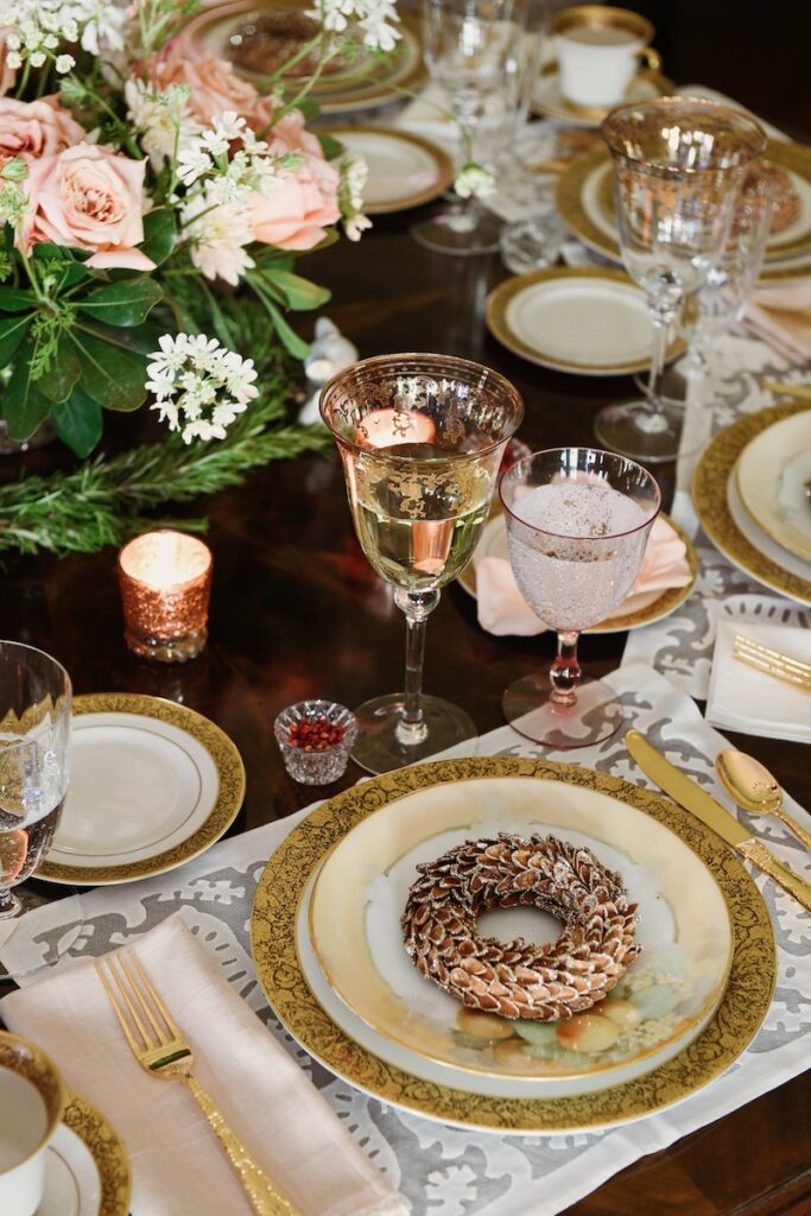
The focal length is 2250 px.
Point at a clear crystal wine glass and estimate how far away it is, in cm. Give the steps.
Location: (416, 511)
Endpoints: (405, 762), (423, 354)
Size in pixels = √((423 - 405)² + (762 - 354)²) = 408 px
True size ≈ 21.8 cm
Distance = focal length × true size / size in pixels = 2250 × 21.8 / 408 = 120.2 cm
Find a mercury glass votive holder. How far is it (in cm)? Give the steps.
Location: (165, 595)
Endpoints: (164, 529), (166, 662)
Size in pixels = √((166 - 164)² + (662 - 529)²) = 133 px
True size ≈ 7.6 cm
Distance = focal length × true size / size in pixels = 2250 × 7.6 / 133 = 128.6 cm
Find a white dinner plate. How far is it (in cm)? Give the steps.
Location: (141, 791)
Endpoints: (61, 880), (204, 717)
Size in pixels = √((204 - 61)² + (880 - 717)²) = 217 px
True size ≈ 11.6 cm
Distance = focal length × true size / size in pixels = 2250 × 11.6 / 217 = 120.3 cm
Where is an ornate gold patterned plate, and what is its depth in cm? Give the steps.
Location: (455, 1096)
Endpoints: (251, 917), (768, 1001)
Size in pixels = √((768 - 251)² + (1001 - 917)²) = 524 px
True size ≈ 25.1 cm
Distance = focal length × true size / size in pixels = 2250 × 25.1 / 524 = 107.8 cm
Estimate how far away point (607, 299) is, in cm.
169.0
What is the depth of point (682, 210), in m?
1.47
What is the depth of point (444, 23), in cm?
174.7
